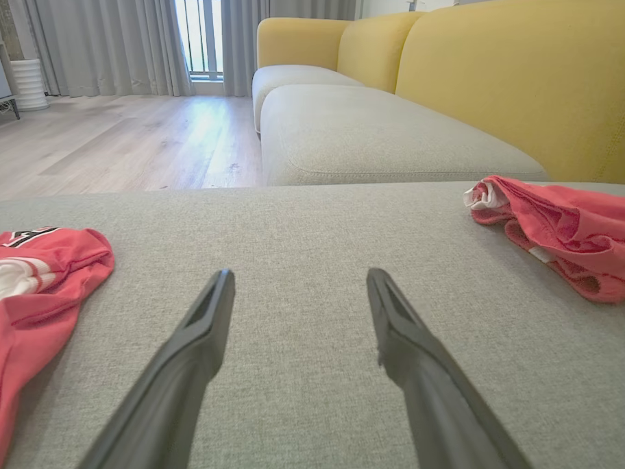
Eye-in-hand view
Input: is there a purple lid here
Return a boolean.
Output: False
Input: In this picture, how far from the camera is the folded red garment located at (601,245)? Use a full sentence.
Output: The z-distance from the camera to the folded red garment located at (601,245) is 21.7 centimetres.
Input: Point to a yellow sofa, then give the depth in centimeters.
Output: (545,73), 76.6 centimetres
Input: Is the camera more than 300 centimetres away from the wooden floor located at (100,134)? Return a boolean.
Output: False
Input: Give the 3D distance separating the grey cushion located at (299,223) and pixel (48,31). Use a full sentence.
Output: The straight-line distance between the grey cushion located at (299,223) and pixel (48,31) is 402.8 centimetres.
